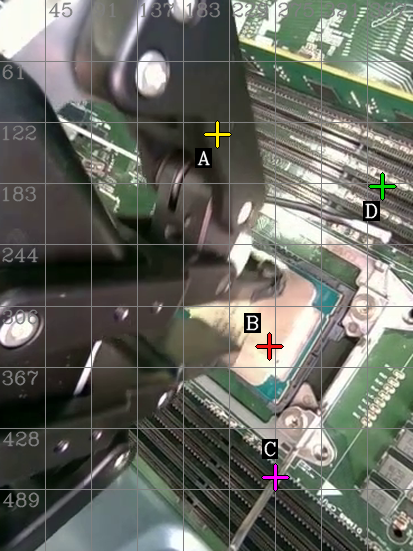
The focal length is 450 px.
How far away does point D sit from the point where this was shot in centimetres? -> 14.4
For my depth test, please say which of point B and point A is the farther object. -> point B
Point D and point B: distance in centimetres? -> 6.6
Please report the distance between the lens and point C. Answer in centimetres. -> 13.7
